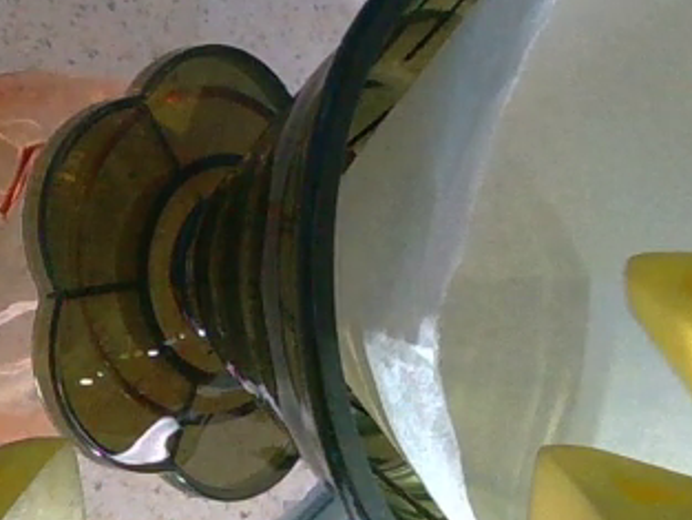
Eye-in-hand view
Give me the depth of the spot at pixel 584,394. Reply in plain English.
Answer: The camera depth at the spot at pixel 584,394 is 12.0 centimetres.
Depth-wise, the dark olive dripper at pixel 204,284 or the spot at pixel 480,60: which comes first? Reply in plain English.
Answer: In the comparison between the dark olive dripper at pixel 204,284 and the spot at pixel 480,60, the closer to the camera is the spot at pixel 480,60.
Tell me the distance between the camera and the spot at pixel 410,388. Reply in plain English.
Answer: The z-distance from the camera to the spot at pixel 410,388 is 9.9 centimetres.
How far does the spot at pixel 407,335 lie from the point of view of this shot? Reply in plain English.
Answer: From the lens, the spot at pixel 407,335 is about 9.7 centimetres away.
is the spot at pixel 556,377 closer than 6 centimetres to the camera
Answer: No.
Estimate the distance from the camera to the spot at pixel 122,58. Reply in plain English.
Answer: Measured from the camera, the spot at pixel 122,58 is 27.4 centimetres away.
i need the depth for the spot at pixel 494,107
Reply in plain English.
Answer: The distance between the lens and the spot at pixel 494,107 is 9.9 centimetres.
